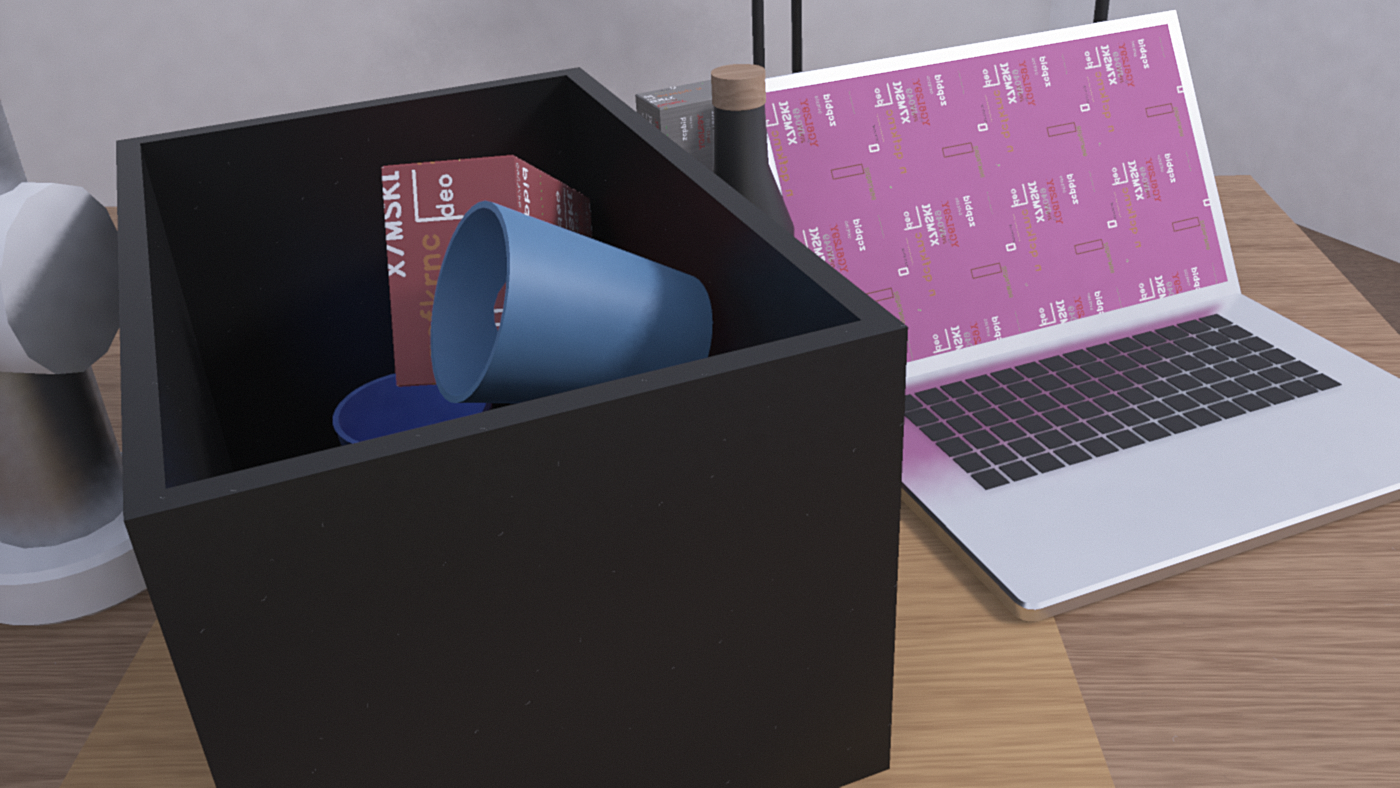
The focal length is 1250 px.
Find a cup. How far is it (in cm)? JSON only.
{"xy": [554, 311], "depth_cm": 50.7}
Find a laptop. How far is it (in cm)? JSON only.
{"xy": [1074, 313], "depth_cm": 86.4}
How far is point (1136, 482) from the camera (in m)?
0.709
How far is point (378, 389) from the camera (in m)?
0.705
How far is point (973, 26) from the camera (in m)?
3.587
